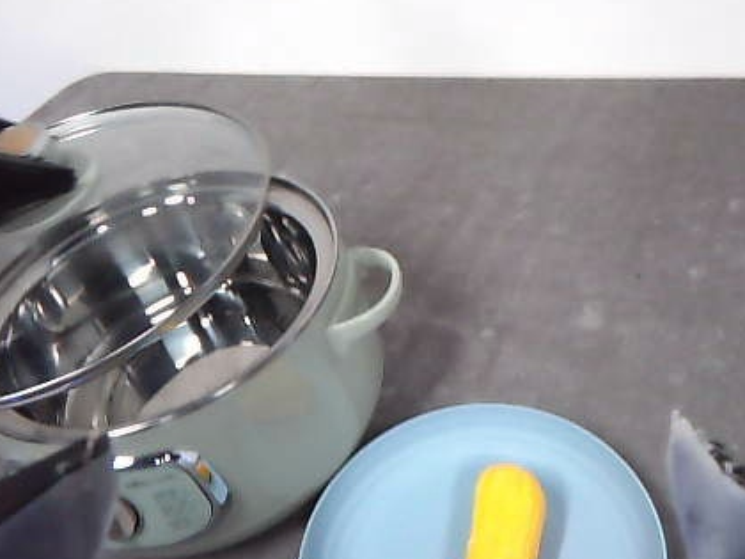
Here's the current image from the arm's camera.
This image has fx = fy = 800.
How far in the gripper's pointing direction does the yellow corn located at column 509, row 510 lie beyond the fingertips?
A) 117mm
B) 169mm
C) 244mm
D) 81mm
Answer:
C)
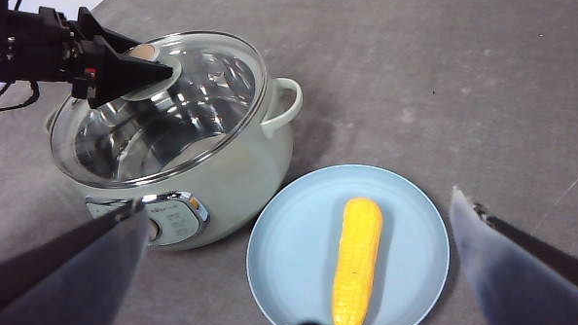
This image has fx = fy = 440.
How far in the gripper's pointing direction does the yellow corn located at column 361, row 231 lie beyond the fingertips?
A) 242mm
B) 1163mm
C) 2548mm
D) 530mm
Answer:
A)
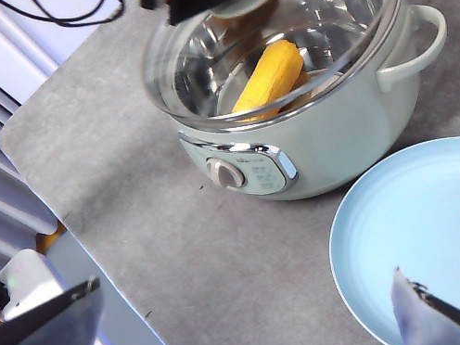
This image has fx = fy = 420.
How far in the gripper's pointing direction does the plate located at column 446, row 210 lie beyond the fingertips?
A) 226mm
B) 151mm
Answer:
A)
